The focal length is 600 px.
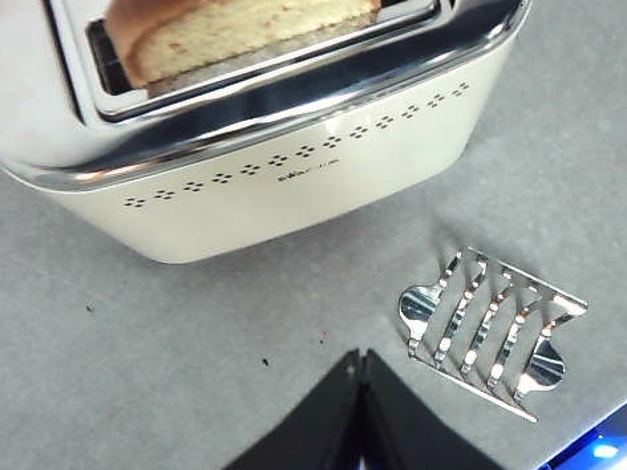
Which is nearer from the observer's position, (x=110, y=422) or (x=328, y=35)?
(x=328, y=35)

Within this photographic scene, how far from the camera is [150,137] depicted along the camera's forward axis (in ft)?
0.804

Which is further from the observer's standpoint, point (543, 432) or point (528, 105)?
point (528, 105)

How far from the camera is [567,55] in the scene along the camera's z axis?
442mm

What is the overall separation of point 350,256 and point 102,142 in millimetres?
207

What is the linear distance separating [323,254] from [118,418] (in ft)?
0.556

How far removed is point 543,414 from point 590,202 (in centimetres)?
15.1

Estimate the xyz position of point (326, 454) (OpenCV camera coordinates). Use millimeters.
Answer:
(2, 31, 86)

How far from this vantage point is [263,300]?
41.1cm

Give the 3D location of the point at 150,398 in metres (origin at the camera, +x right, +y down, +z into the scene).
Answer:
(-0.105, 0.107, 0.400)

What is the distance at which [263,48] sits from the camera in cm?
25.1

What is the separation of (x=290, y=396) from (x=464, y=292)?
0.135 metres

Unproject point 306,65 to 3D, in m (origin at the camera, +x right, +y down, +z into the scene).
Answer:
(-0.003, -0.069, 0.249)

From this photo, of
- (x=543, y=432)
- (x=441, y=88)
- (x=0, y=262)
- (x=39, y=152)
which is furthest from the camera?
(x=0, y=262)

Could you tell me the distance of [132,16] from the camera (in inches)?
8.83

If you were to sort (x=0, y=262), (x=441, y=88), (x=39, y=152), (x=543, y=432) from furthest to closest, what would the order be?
(x=0, y=262) > (x=543, y=432) > (x=441, y=88) > (x=39, y=152)

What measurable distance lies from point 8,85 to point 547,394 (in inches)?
13.60

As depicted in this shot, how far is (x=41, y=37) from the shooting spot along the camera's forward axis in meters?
0.258

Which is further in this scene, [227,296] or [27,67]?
[227,296]

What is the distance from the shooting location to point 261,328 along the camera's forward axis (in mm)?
406

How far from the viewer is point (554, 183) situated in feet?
1.371

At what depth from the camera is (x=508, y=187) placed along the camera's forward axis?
419 millimetres

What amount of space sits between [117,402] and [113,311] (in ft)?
0.197
